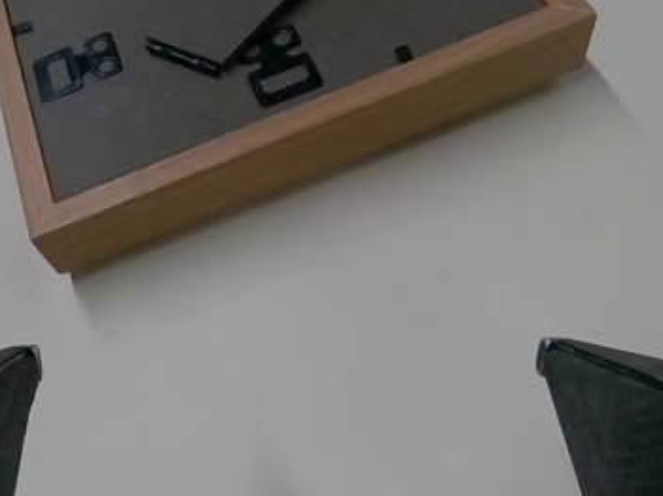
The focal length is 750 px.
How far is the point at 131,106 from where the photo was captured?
224mm

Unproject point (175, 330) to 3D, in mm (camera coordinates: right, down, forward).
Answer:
(-44, 23, 205)

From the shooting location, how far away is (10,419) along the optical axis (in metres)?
0.08

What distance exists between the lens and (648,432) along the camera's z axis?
82 mm

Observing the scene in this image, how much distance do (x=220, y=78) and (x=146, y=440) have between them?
0.11m

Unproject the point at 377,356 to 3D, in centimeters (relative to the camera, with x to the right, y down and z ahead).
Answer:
(1.2, 2.8, 19.6)

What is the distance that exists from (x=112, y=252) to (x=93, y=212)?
0.02 metres

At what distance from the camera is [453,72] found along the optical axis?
0.719ft

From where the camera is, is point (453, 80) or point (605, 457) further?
point (453, 80)

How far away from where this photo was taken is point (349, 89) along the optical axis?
21.8 cm

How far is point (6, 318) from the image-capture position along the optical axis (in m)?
0.21

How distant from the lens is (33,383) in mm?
95

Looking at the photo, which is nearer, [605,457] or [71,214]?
[605,457]

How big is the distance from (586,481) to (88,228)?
0.15 metres

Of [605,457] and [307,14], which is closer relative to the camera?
[605,457]

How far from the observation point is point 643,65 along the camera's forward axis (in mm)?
240

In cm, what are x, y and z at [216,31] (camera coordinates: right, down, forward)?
(-3.6, -6.8, 23.6)

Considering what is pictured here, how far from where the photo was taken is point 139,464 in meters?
0.18

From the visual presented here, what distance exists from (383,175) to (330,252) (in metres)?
0.03

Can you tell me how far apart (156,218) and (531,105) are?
116 millimetres
